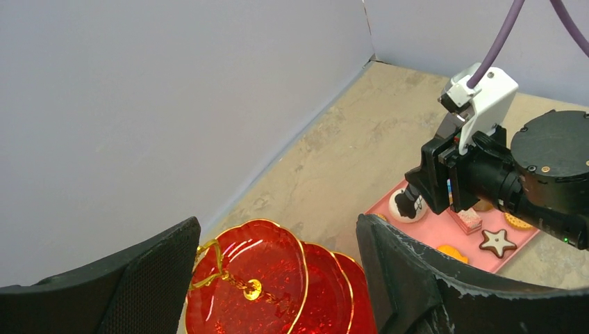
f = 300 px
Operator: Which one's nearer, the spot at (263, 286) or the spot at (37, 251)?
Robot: spot at (263, 286)
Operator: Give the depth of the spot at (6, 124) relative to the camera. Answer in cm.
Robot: 45.4
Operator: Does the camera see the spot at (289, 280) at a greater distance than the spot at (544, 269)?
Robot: no
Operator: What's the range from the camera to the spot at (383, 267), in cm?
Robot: 11.7
